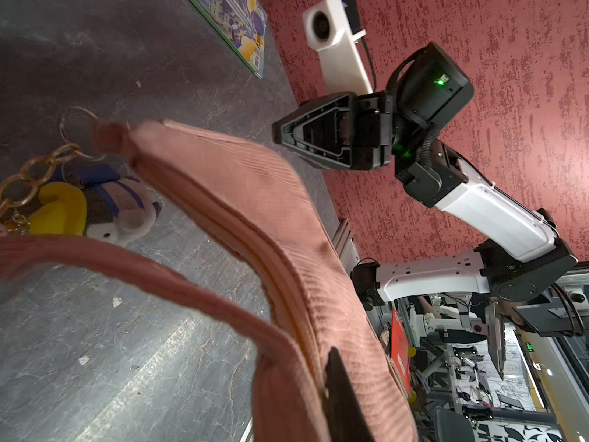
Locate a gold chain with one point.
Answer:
(32, 168)

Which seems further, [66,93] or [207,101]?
[207,101]

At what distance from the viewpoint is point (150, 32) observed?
347 mm

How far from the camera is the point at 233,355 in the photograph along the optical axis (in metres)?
0.36

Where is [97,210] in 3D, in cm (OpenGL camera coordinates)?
(-16.0, 0.9, -21.8)

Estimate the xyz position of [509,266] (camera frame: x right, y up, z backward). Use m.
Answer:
(0.346, -0.067, -0.371)

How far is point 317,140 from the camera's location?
0.765 feet

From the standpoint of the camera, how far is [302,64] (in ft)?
2.34

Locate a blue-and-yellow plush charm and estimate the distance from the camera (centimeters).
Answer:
[89,207], 21.5 centimeters

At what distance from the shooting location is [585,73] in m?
0.48

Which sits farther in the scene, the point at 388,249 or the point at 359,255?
the point at 359,255

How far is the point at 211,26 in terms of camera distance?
17.97 inches

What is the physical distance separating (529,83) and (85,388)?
35.11 inches

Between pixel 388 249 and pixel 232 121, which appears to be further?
pixel 388 249

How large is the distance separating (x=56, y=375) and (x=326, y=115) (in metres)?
0.30

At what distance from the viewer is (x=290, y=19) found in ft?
2.23

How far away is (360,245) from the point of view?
86.8 cm

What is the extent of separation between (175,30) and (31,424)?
1.468 ft

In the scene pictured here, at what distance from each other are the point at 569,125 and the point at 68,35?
35.70 inches
